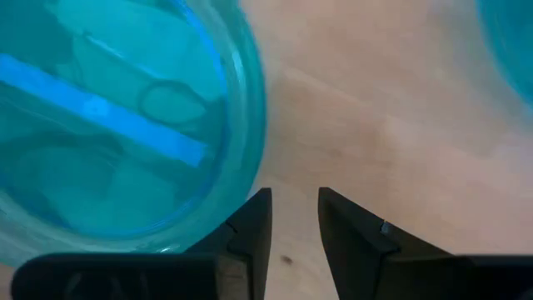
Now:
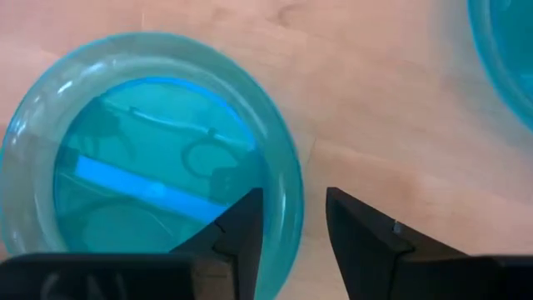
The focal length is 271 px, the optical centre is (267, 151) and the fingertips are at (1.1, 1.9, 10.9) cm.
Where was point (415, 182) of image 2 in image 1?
[382, 128]
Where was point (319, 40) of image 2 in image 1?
out of view
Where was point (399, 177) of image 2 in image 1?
[367, 121]
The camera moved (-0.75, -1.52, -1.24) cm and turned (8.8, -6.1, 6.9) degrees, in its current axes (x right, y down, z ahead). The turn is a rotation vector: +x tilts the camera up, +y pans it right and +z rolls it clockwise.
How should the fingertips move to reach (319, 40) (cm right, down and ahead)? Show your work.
In image 1: out of view, so can't triangulate
Depth by eye: about 13.2 cm
Right of the camera = (x - centre x) * depth / focal length = (319 - 267) * 13.2 / 271 = 2.5 cm
Down from the camera = (y - centre y) * depth / focal length = (40 - 151) * 13.2 / 271 = -5.4 cm
Offset = (right, down, depth) - fingertips = (2.5, -5.4, 13.2) - (1.1, 1.9, 10.9) = (1.4, -7.3, 2.3) cm
Would the fingertips close on that exact spot? no
